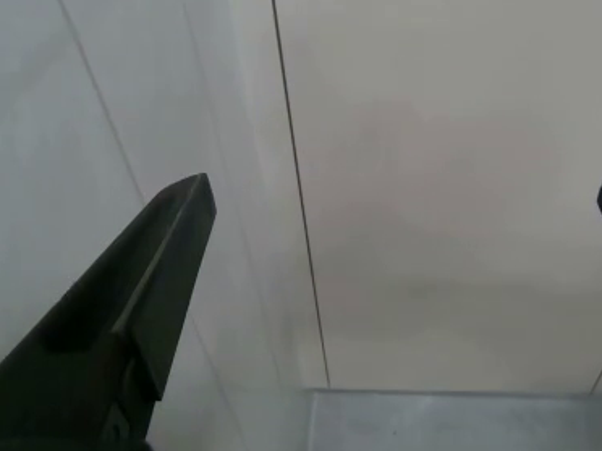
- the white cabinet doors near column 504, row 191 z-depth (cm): 47.8
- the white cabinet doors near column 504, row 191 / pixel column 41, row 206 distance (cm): 39.8
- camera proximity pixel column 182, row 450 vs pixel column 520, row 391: pixel column 182, row 450
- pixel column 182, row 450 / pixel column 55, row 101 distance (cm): 22.6
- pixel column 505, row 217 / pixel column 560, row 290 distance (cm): 15.1
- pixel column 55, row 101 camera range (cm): 20.2
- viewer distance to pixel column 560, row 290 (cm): 57.9
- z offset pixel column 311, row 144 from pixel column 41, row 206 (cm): 26.0
